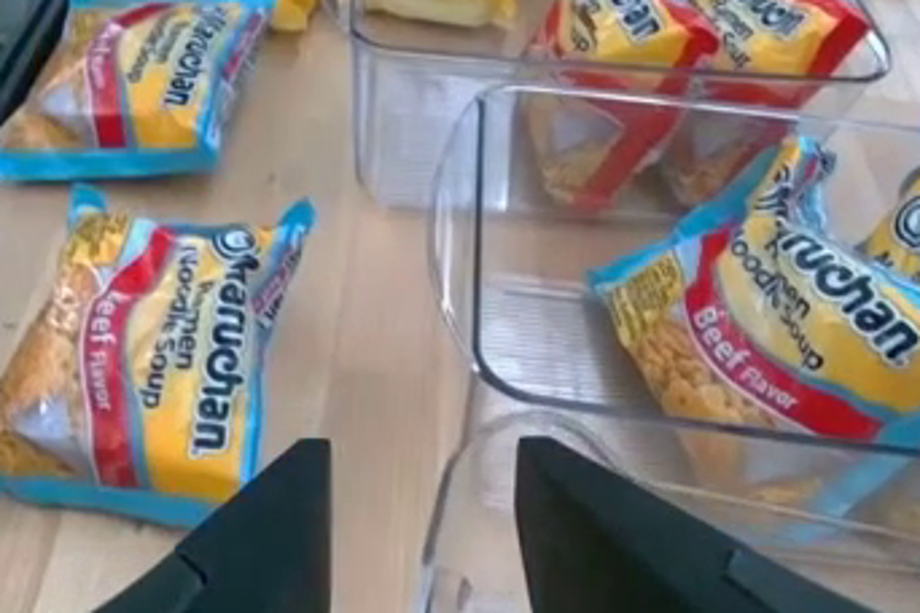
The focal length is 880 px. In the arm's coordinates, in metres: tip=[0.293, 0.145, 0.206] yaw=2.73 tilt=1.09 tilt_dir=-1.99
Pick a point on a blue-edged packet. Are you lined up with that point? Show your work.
Blue-edged packet: pixel (122, 111)
Where the gripper would land if it went straight down: below the image
Offset right in the image ≈ -0.117 m
Offset up in the image ≈ 0.308 m
Image right, in the arm's axes = (cos(yaw), sin(yaw)) = (cos(2.73), sin(2.73)) = (-0.916, 0.400)
Image up, in the arm's axes = (-sin(yaw), cos(yaw)) = (-0.400, -0.916)
Move = offset right × image right + offset up × image up = -0.117 × (-0.916, 0.400) + 0.308 × (-0.400, -0.916) = (-0.016, -0.329) m
New position = tip + move = (0.293, 0.145) + (-0.016, -0.329) = (0.277, -0.184) m
Length of the move = √((-0.016)² + (-0.329)²) = 0.329 m
Lined up (within 0.02 m)? 0.329 ≥ 0.02, so no
